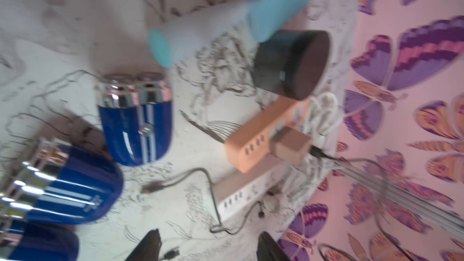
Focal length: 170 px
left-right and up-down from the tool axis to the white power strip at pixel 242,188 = 5.2 centimetres right; 9.5 centimetres down
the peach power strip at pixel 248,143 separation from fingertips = 15.4 centimetres
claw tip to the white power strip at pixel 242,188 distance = 18.5 centimetres
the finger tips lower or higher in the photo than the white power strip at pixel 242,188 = lower
